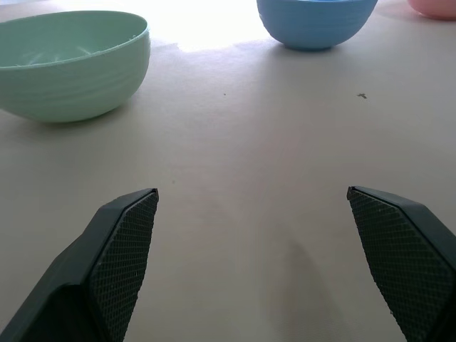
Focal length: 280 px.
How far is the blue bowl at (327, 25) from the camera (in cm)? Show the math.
True size ≈ 10.0 cm
Endpoints: (264, 25), (363, 25)
Size in the image = 363 - 264 = 99 px
Depth = focal length * true size / size in the image = 280 * 10.0 / 99 = 28.3 cm
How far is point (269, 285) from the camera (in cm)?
11.7
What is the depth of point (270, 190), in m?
0.157
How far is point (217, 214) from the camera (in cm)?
14.5
